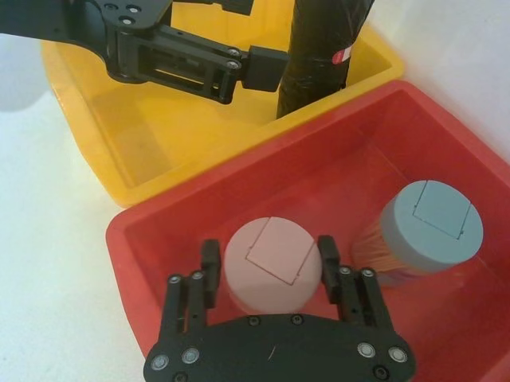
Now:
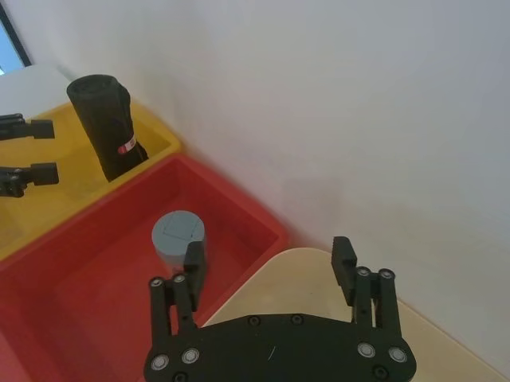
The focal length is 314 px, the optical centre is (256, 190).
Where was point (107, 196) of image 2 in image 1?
[303, 127]
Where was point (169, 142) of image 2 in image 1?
[389, 62]
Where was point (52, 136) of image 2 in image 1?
[248, 13]
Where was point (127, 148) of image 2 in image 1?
[344, 56]
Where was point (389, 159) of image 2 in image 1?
out of view
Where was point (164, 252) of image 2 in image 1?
[417, 249]
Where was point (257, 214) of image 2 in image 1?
out of view
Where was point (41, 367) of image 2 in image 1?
hidden
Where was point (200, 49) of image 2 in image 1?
out of view
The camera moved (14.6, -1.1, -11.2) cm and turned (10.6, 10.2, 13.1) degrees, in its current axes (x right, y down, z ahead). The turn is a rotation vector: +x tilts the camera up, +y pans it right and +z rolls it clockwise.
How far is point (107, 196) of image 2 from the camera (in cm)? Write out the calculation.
Match in image 1: (303, 127)
Lens distortion: small
Corrected for the turn = (303, 127) rotated by (-10.6, -10.2, -13.1) degrees = (238, 183)
Parallax in x = 238 - 107 = 131 px
Pixels from centre = 238 - 256 = -18 px
Depth = (focal length * move right - pixels from centre * move ahead) / parallax = (314 * 14.6 - (-18) * (-11.2)) / 131 = (4584.4 - 201.6) / 131 = 4382.8 / 131 = 33.5 cm
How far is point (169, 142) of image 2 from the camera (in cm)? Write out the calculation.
Match in image 1: (389, 62)
Lens distortion: small
Corrected for the turn = (389, 62) rotated by (-10.6, -10.2, -13.1) degrees = (299, 112)
Parallax in x = 299 - 169 = 130 px
Pixels from centre = 299 - 256 = 43 px
Depth = (focal length * move right - pixels from centre * move ahead) / parallax = (314 * 14.6 - 43 * (-11.2)) / 130 = (4584.4 - (-481.6)) / 130 = 5066 / 130 = 39.0 cm
